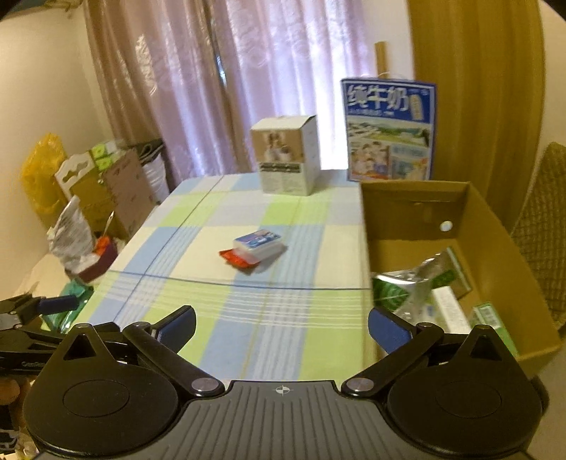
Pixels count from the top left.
Depth of the surface at (284, 152) from the viewer? I need it in centimetres.
59
Say which is more distant from the camera: the surface at (263, 344) or the surface at (129, 98).
surface at (129, 98)
If I'm looking through this camera, how far away is the surface at (448, 387)? I need it in centimetres.
5
Estimate depth: the surface at (149, 74). I need it in centimetres.
129
